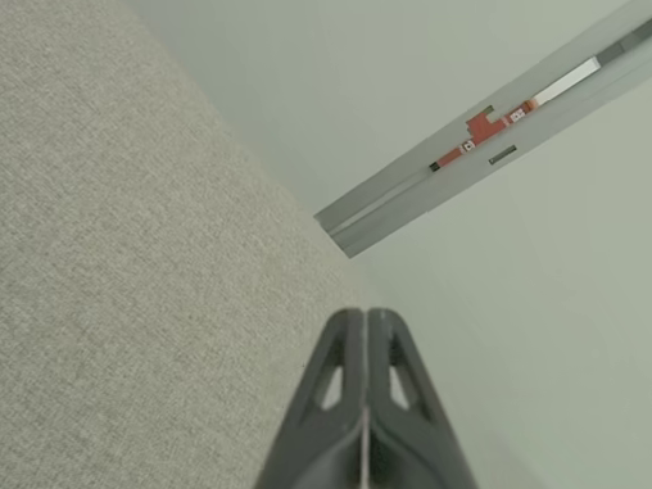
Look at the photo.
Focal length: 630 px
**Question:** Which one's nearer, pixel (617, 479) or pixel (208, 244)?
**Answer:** pixel (208, 244)

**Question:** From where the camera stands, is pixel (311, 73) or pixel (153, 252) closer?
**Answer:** pixel (153, 252)

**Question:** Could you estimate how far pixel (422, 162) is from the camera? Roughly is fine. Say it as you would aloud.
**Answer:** seventy-eight centimetres

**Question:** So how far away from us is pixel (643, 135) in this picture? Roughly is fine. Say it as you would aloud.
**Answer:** seventy-three centimetres

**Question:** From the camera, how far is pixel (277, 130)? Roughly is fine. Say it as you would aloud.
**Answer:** seventy-eight centimetres

